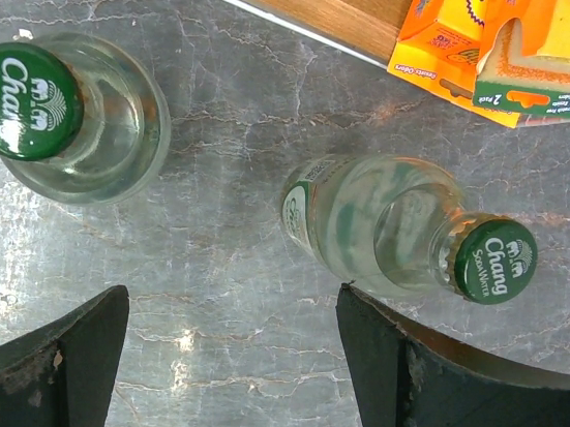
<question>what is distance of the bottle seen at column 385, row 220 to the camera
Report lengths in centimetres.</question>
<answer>15.3 centimetres.</answer>
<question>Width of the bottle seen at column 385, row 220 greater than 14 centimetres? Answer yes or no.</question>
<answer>No.</answer>
